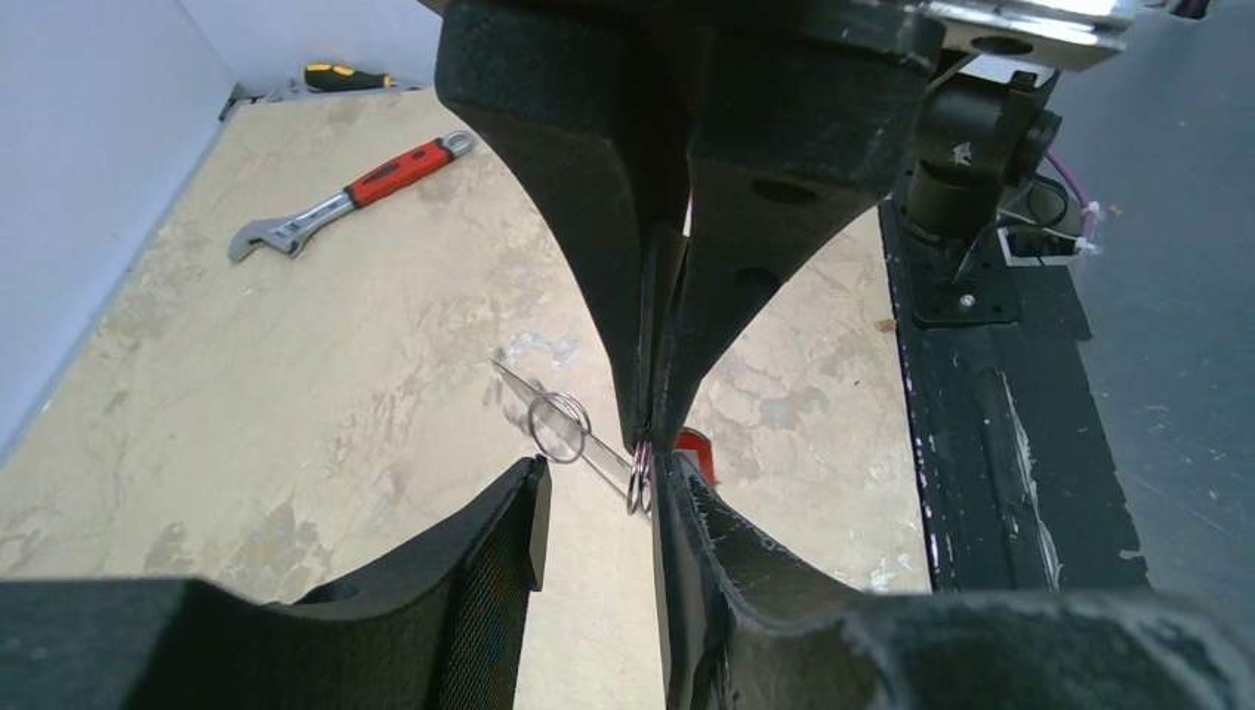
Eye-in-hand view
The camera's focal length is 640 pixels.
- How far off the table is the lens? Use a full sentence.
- The lens's height over the table is 39.9 cm.
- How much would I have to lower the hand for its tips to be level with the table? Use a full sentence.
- The fingertips are 26.4 cm off the table.
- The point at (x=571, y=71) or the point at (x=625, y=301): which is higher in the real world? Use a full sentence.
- Of the point at (x=571, y=71) and the point at (x=625, y=301), the point at (x=571, y=71) is higher.
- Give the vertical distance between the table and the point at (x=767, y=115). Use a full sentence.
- The point at (x=767, y=115) is 35.8 cm above the table.
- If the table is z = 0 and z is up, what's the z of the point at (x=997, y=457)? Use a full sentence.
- The point at (x=997, y=457) is 0.0 cm above the table.
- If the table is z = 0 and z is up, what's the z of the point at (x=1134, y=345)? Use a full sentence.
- Relative to the table, the height of the point at (x=1134, y=345) is 0.0 cm.
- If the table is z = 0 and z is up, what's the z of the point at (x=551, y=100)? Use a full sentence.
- Measured up from the table, the point at (x=551, y=100) is at 35.8 cm.
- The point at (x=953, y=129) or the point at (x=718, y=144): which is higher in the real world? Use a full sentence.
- Of the point at (x=953, y=129) and the point at (x=718, y=144), the point at (x=718, y=144) is higher.
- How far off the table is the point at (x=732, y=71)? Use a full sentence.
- Relative to the table, the height of the point at (x=732, y=71) is 36.1 cm.
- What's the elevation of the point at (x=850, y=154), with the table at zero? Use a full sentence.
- The point at (x=850, y=154) is 35.5 cm above the table.
